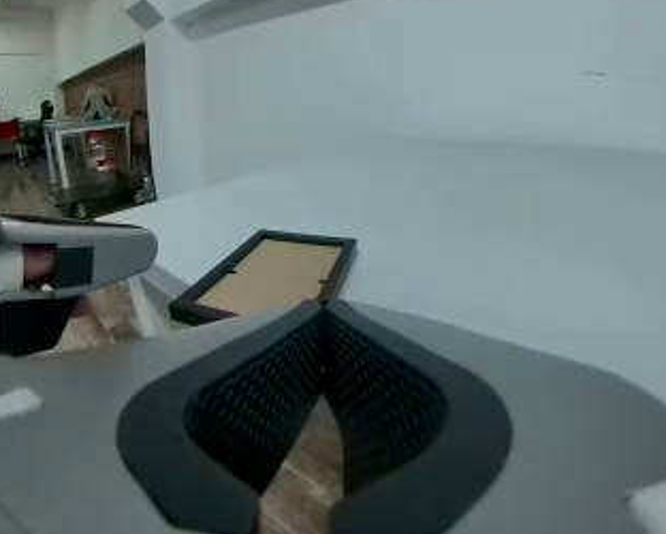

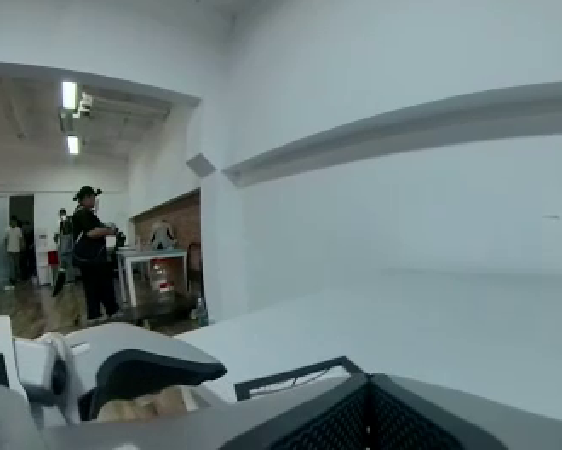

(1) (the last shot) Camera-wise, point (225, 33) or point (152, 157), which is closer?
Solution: point (225, 33)
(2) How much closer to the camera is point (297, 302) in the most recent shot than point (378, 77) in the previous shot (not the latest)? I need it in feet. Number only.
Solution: 1.2
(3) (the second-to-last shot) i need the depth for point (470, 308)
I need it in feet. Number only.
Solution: 0.8
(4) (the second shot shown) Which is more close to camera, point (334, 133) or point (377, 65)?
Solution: point (377, 65)
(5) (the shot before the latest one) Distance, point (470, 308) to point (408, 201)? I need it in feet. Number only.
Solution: 0.8
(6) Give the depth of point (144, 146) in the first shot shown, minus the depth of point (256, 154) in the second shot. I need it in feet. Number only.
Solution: 2.2
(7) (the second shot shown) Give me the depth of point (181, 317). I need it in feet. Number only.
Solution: 8.7
